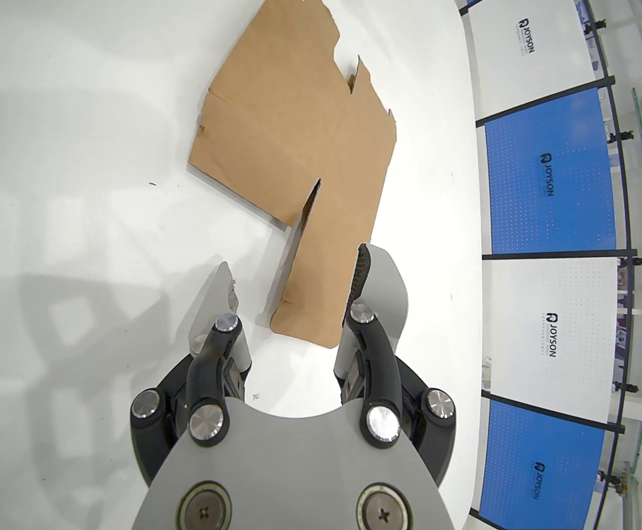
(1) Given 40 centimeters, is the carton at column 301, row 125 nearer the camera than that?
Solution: Yes.
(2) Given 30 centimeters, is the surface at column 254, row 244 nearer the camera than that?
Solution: Yes.
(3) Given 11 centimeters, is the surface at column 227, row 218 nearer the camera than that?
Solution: No.
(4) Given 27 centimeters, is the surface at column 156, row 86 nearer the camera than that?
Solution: Yes.
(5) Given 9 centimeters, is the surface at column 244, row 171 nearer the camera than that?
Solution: No.
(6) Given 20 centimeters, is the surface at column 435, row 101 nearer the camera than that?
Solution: No.
